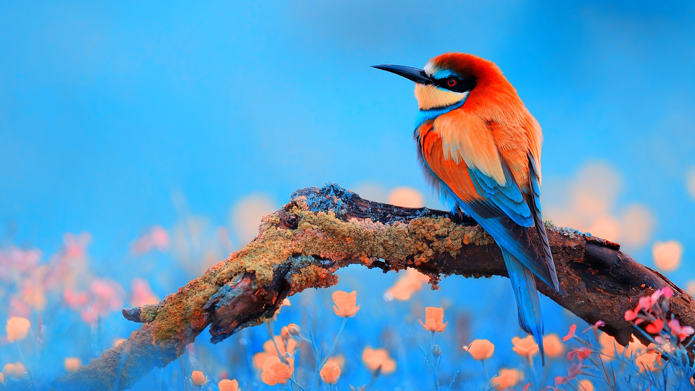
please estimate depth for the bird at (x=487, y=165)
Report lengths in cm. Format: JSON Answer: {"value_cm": 40.6}
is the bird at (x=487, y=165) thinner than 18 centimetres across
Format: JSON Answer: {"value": true}
